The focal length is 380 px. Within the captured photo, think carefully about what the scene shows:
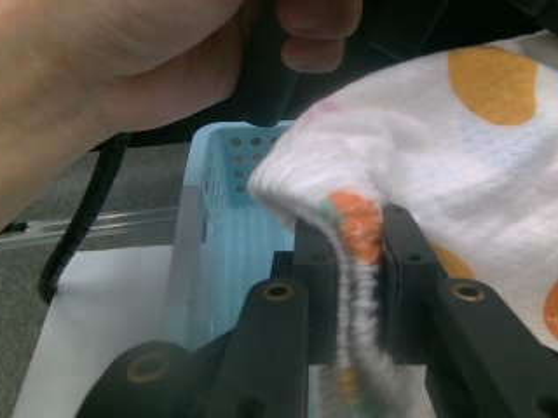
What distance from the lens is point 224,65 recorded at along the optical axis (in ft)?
0.482

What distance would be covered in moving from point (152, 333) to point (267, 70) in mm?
196

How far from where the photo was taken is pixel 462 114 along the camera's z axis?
11.2cm

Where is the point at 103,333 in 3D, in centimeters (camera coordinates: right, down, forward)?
(-11.5, 8.3, 26.2)

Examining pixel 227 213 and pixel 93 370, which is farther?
pixel 227 213

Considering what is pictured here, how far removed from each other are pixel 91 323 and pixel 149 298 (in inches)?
1.50

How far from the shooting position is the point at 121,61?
125 mm

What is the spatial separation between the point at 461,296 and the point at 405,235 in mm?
19

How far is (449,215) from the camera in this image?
0.346 feet

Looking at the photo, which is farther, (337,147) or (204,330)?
(204,330)

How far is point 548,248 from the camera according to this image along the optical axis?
102 millimetres

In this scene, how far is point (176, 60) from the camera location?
0.137 m

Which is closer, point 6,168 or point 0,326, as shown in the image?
point 6,168

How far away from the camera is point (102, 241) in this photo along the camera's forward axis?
113.6cm

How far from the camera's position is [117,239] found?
3.729ft

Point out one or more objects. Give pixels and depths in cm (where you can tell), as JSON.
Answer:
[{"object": "basket", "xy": [225, 227]}, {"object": "cloth", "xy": [504, 166], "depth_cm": 10.3}]

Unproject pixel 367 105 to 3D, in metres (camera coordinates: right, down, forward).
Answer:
(0.027, -0.032, 0.115)

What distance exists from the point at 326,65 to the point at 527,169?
79mm
